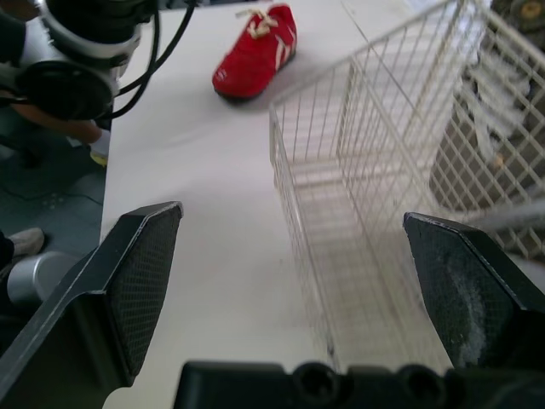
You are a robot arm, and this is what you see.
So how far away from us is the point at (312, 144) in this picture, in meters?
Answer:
Around 0.374 m.
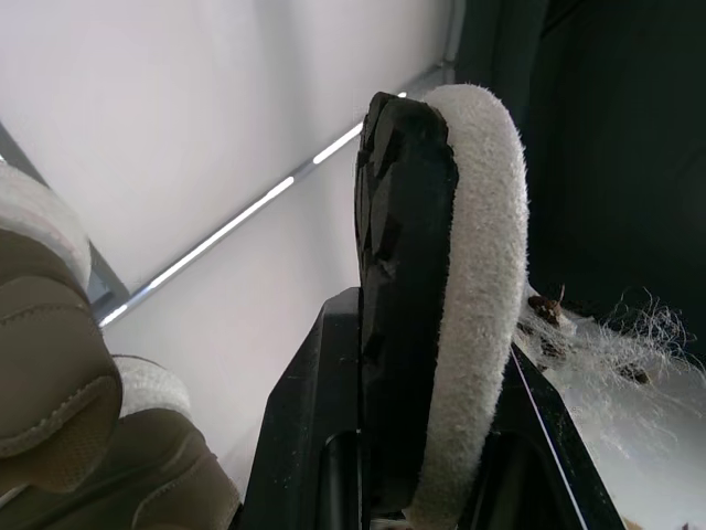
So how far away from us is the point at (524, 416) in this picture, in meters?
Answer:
Around 0.062 m.
